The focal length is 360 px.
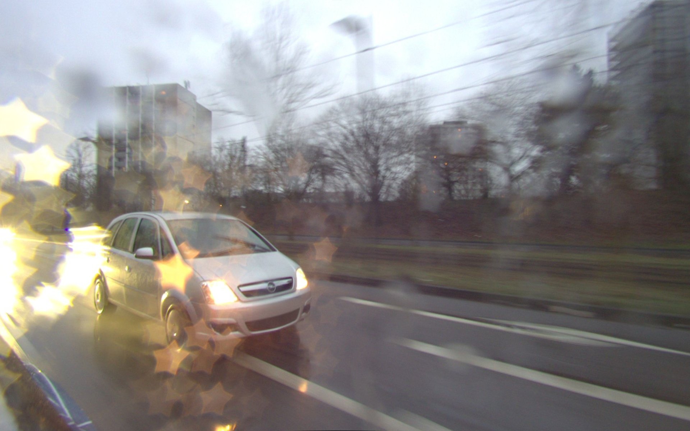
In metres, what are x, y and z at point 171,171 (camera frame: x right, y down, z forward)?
(-18.25, -4.53, 38.83)

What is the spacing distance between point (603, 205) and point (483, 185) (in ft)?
32.8

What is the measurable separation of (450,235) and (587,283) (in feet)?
76.9

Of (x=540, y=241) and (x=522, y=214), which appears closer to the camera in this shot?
(x=540, y=241)

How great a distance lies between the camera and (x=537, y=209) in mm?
29833

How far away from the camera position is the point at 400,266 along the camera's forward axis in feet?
31.1

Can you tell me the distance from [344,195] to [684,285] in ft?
140

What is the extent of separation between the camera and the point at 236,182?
50576 millimetres

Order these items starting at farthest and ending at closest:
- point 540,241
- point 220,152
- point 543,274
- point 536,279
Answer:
point 220,152, point 540,241, point 543,274, point 536,279

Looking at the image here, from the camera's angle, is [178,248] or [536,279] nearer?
[178,248]

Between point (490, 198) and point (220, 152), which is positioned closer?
point (490, 198)

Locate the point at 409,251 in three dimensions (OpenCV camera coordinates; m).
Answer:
(2.83, 1.47, 14.55)

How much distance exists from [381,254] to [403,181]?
28.7 metres

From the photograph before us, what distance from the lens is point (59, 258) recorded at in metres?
14.1

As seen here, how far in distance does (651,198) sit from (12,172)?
177ft

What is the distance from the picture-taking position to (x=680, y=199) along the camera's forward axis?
2500 cm

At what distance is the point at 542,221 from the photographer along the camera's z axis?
28044mm

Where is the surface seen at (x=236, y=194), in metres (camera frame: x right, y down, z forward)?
(-14.51, -2.67, 50.45)

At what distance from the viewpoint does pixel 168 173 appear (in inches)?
1529

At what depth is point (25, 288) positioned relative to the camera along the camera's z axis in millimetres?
7664

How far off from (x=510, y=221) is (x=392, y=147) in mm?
12894

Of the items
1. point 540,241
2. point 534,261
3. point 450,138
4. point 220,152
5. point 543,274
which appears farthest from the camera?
point 220,152

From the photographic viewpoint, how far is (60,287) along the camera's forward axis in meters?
7.73
